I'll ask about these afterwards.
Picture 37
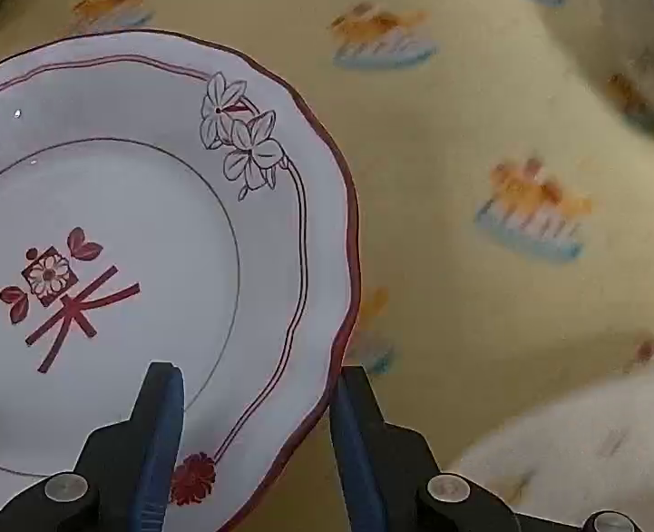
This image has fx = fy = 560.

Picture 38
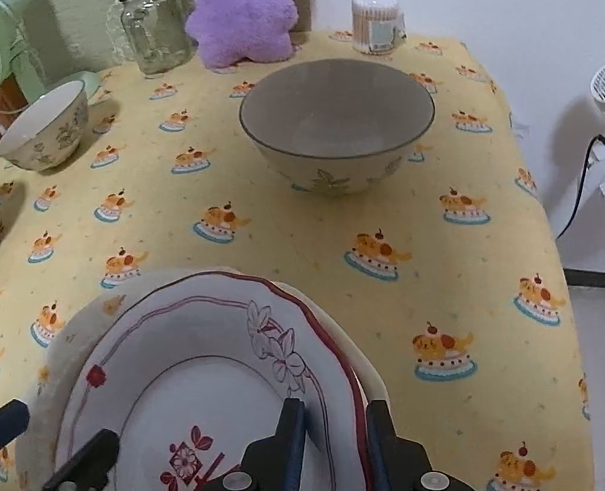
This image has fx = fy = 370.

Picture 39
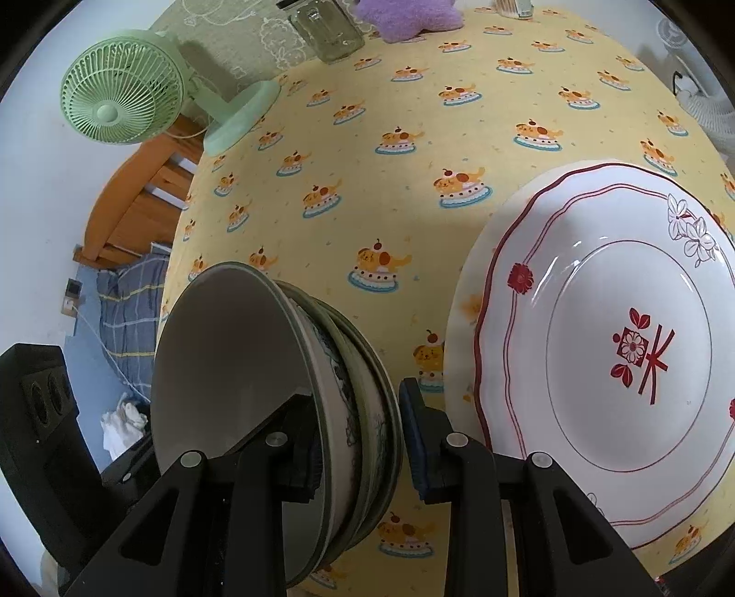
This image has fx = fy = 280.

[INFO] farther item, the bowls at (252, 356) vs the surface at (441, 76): surface at (441, 76)
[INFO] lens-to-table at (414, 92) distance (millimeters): 211
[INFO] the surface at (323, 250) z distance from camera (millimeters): 210
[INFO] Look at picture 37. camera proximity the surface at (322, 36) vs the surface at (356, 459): surface at (356, 459)
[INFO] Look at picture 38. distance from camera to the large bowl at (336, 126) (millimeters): 277
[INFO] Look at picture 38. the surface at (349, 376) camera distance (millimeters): 109
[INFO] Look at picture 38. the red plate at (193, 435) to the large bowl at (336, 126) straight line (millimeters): 234
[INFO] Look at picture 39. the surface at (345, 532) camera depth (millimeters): 68
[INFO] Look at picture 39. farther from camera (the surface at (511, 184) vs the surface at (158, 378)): surface at (511, 184)
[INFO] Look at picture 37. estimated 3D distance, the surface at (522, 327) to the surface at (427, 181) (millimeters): 56
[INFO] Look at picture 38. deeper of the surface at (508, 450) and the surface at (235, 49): surface at (235, 49)
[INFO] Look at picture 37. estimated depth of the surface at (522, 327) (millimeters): 165
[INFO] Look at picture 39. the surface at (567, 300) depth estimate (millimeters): 106
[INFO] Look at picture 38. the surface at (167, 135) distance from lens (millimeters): 347
